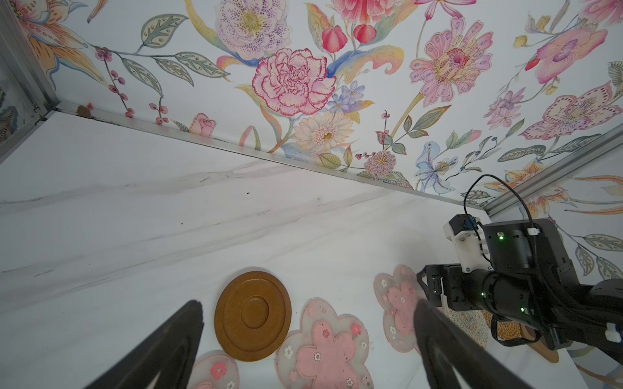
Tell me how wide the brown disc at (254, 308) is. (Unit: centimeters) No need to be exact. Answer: Width-wise, the brown disc at (254, 308) comes in at 11 centimeters.
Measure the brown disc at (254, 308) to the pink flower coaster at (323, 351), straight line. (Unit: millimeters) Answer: The brown disc at (254, 308) and the pink flower coaster at (323, 351) sit about 121 millimeters from each other.
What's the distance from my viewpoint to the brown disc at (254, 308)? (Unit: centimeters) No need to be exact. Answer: In this image, the depth of the brown disc at (254, 308) is roughly 32 centimeters.
